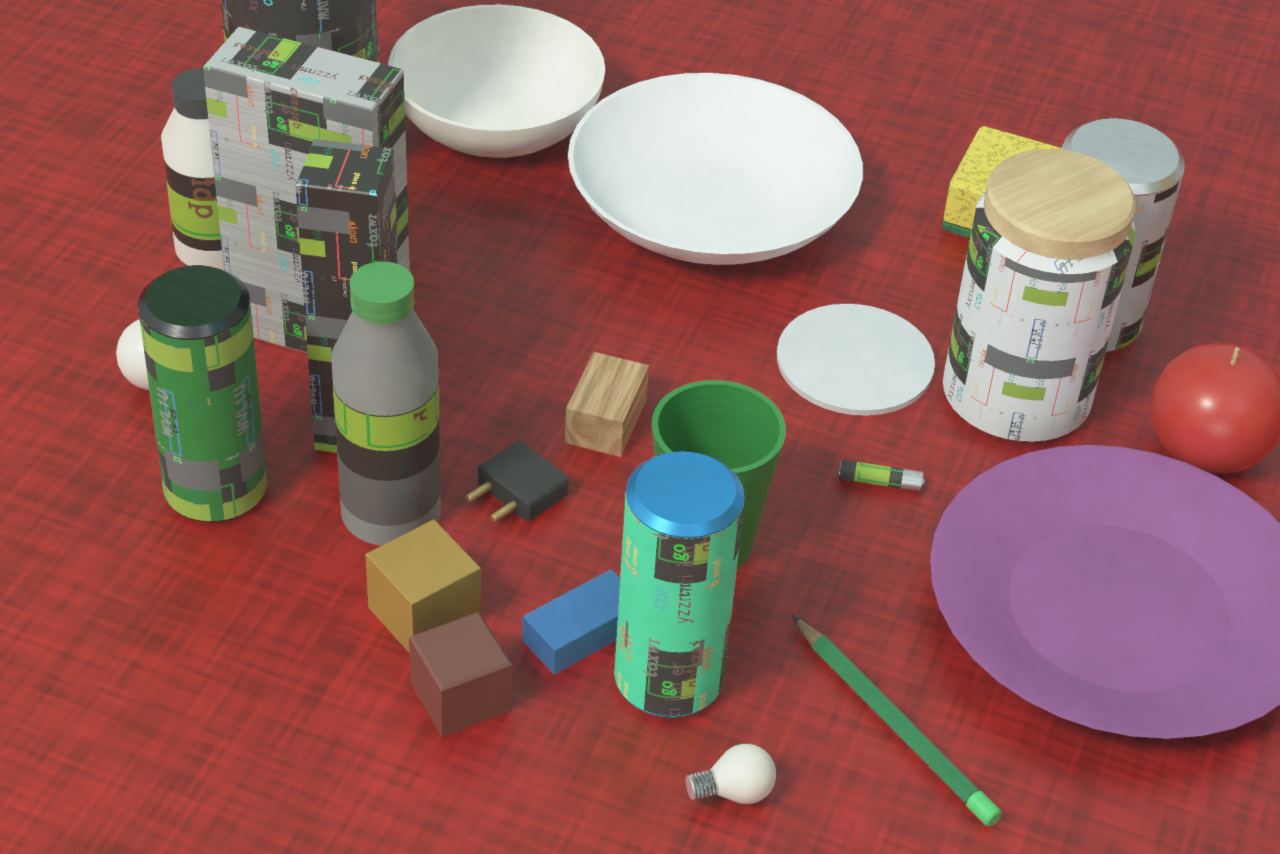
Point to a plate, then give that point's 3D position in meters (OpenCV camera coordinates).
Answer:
[1116,590], at (0.242, 0.083, 1.153)

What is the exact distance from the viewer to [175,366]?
1.08 metres

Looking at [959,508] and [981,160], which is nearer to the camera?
[959,508]

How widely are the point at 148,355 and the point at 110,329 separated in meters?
0.18

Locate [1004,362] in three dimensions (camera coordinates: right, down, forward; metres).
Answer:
(0.192, -0.034, 1.193)

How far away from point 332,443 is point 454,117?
29.9cm

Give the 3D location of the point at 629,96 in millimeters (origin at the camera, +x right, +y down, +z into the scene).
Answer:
(-6, -202, 1387)

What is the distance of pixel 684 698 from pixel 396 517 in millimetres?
181

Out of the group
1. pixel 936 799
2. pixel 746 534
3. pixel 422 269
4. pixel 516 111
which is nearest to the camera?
pixel 936 799

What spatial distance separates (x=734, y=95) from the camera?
4.601 ft

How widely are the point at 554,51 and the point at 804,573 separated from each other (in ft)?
1.44

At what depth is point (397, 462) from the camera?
43.93 inches

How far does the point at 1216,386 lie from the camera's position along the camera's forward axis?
3.877 ft

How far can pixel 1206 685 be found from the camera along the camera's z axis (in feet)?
3.63

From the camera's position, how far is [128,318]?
1.27 meters

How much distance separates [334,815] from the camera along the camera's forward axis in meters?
1.03

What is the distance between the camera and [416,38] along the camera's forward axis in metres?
1.41

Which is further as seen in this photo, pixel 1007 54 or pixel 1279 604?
pixel 1007 54

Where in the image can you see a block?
[606, 404]
